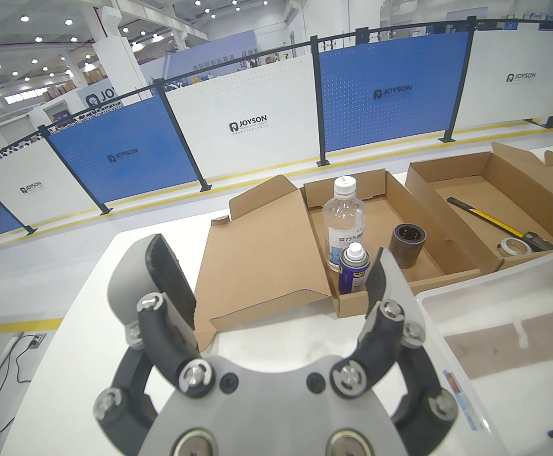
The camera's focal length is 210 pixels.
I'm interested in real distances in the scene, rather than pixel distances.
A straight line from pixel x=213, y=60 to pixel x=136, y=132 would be 109.6 centimeters long.
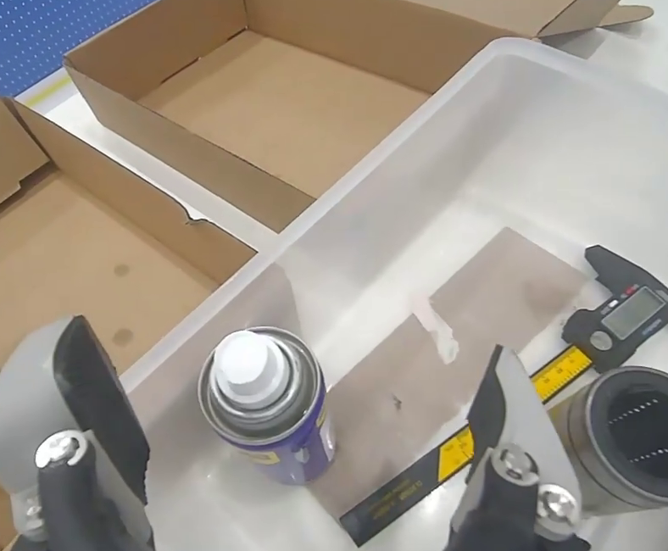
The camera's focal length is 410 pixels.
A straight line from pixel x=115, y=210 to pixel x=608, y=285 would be 35.1 centimeters long.
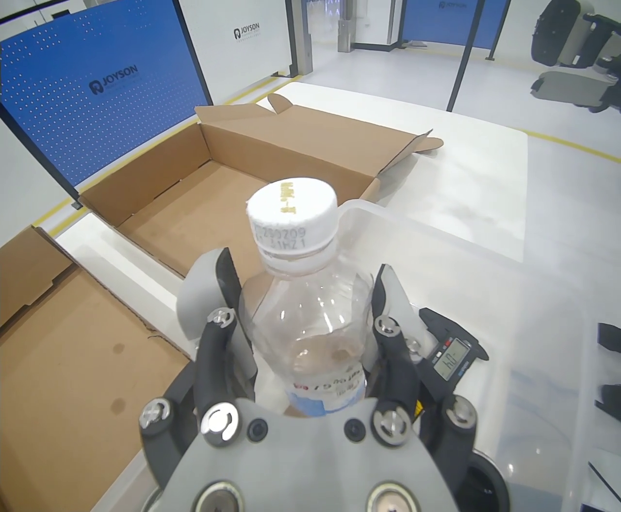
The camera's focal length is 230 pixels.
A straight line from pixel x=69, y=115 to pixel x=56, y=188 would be 53.2 centimeters long.
